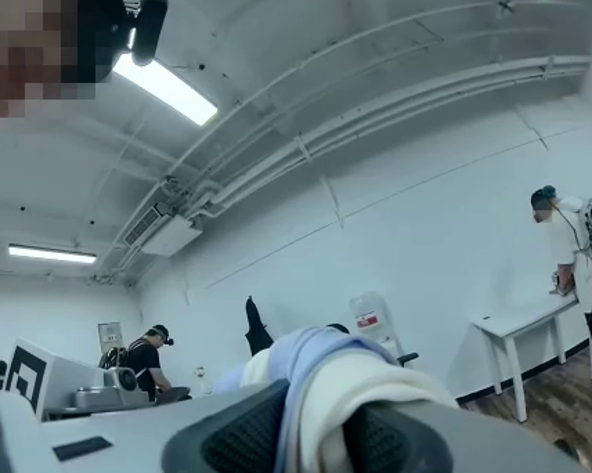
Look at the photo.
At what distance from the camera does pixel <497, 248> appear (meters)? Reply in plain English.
Depth: 1.31 m.

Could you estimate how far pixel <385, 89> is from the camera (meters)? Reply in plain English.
Roughly 2.01 m.

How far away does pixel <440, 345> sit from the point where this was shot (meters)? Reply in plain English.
About 1.35 m.

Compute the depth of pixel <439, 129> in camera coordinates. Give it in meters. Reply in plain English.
Close to 1.77 m.

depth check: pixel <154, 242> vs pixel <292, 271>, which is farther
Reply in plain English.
It would be pixel <154, 242>.

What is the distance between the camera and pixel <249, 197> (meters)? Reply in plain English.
Its depth is about 2.66 m.

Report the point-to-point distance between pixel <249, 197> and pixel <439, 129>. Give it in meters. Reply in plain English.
Just about 2.27 m.

